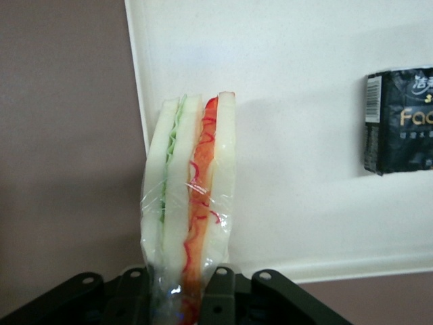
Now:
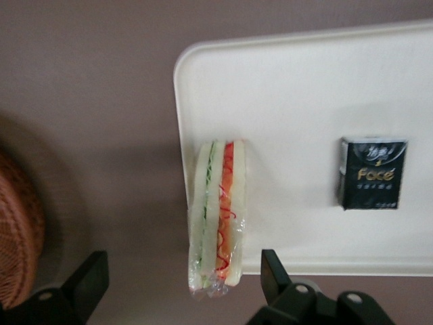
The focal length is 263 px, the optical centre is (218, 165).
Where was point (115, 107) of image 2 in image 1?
[33, 44]
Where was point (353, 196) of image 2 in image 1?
[393, 151]
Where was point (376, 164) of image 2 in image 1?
[426, 100]
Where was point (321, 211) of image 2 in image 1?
[341, 186]
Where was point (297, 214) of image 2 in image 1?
[309, 192]
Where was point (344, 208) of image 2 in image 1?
[381, 173]
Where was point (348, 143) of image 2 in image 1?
[382, 74]
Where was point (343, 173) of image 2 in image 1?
[374, 122]
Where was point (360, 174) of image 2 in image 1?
[404, 116]
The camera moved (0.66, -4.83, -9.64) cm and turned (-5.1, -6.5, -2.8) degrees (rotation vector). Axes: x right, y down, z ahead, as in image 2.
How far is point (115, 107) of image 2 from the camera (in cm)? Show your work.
Match in image 1: (33, 44)
Lens distortion: small
Corrected for the turn = (33, 44) rotated by (5.1, 6.5, 2.8) degrees = (74, 16)
Parallax in y = 16 − 107 = -91 px
Pixels from centre = 16 − 165 = -149 px
Depth = (focal length × move down − pixels from centre × move ahead) ÷ parallax = (263 × (-4.83) − (-149) × (-9.64)) ÷ (-91) = (-1270.29 − 1436.36) ÷ (-91) = -2706.65 ÷ (-91) = 29.7 cm
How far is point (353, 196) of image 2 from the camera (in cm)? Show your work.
Match in image 1: (393, 151)
Lens distortion: small
Corrected for the turn = (393, 151) rotated by (5.1, 6.5, 2.8) degrees = (443, 135)
Parallax in x = 443 − 353 = 90 px
Pixels from centre = 443 − 218 = 225 px
Depth = (focal length × move right − pixels from centre × move ahead) ÷ parallax = (263 × 0.66 − 225 × (-9.64)) ÷ 90 = (173.58 − (-2169)) ÷ 90 = 2342.58 ÷ 90 = 26.0 cm
